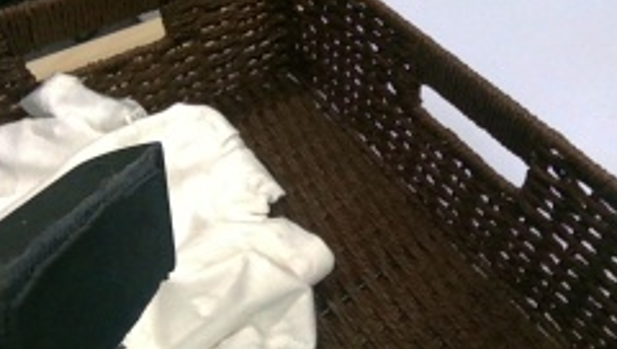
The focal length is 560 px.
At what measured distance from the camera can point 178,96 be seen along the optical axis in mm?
402

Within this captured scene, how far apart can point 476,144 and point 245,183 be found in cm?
17.1

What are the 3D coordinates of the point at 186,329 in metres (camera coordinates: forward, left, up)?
(0.280, 0.056, -0.072)

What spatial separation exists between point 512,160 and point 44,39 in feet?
0.988

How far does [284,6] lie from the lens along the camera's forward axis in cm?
39.5

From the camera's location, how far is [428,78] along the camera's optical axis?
0.947 feet

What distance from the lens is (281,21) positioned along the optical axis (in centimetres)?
40.4

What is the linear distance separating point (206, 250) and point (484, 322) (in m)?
0.153

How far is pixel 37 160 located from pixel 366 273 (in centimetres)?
19.1

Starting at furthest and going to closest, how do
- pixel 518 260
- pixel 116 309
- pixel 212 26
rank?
pixel 212 26
pixel 518 260
pixel 116 309

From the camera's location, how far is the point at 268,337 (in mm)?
282

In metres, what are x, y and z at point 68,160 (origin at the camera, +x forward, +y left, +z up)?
(0.316, 0.125, 0.009)

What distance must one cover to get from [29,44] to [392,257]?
0.234 metres

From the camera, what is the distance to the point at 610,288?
0.791ft

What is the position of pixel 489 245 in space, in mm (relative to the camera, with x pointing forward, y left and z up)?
(308, -103, -40)

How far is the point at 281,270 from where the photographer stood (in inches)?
11.28

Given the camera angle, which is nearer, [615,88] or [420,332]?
[420,332]

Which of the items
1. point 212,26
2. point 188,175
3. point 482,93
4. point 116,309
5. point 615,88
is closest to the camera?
point 116,309

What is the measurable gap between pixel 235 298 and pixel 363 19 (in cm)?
16.9

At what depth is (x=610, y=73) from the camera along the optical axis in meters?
0.437

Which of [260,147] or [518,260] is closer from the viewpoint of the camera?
[518,260]

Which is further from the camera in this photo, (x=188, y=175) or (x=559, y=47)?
(x=559, y=47)

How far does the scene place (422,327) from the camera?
30.3 centimetres
